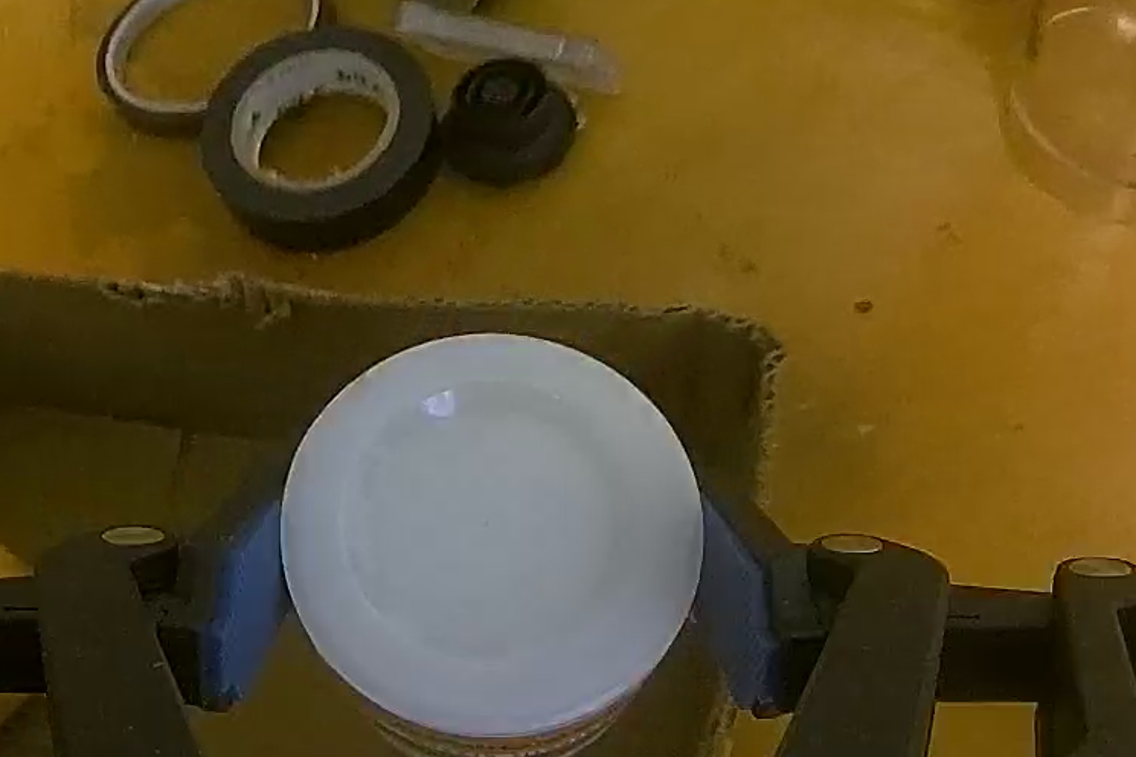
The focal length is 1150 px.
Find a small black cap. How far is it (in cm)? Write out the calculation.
Position in the image: (510, 121)
Endpoints: (490, 186), (531, 63)
Size in the image = √((531 - 490)² + (186 - 63)²) = 130 px
Actual size ≈ 3.8 cm
Depth = focal length × actual size / size in the image = 1150 × 3.8 / 130 = 33.6 cm
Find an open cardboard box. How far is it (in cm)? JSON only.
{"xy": [22, 335], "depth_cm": 27.9}
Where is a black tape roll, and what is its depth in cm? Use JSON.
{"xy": [319, 136], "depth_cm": 36.9}
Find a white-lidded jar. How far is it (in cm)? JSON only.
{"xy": [494, 518], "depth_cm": 12.1}
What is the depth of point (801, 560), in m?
0.097
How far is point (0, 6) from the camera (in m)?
0.457
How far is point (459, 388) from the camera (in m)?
0.130
